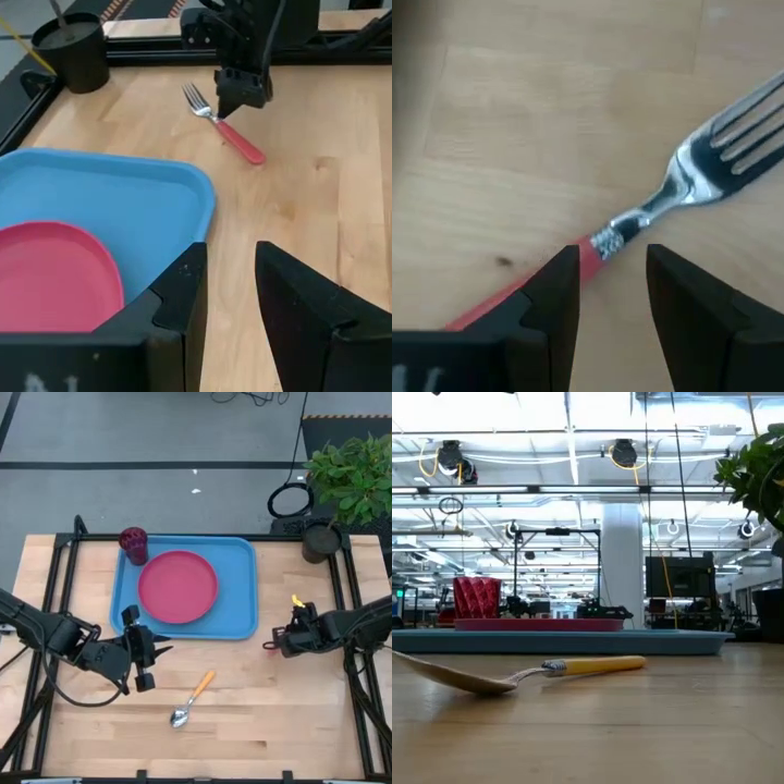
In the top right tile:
required lateral move for the fork @ x=706, y=173 - right
gripper-frame vertical shift to the fork @ x=706, y=173 - up 2.0 centimetres
forward distance from the fingertips along the gripper's axis to the fork @ x=706, y=173 - 2.6 centimetres
